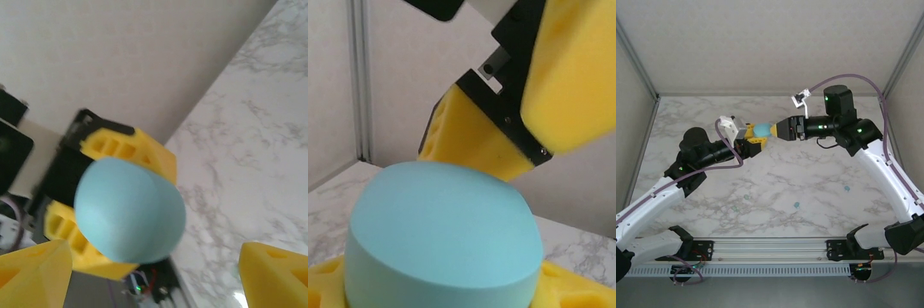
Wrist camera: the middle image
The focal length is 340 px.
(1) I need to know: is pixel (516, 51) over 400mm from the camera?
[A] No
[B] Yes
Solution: [A]
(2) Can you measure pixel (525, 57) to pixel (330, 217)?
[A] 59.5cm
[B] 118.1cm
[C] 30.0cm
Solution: [A]
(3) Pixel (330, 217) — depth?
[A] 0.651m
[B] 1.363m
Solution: [A]
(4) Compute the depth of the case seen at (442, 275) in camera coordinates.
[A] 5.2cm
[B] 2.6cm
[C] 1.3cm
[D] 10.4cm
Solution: [A]
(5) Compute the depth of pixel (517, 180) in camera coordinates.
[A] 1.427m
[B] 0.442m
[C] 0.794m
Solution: [C]
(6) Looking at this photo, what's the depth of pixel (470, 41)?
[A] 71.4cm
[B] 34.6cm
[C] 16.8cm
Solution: [A]
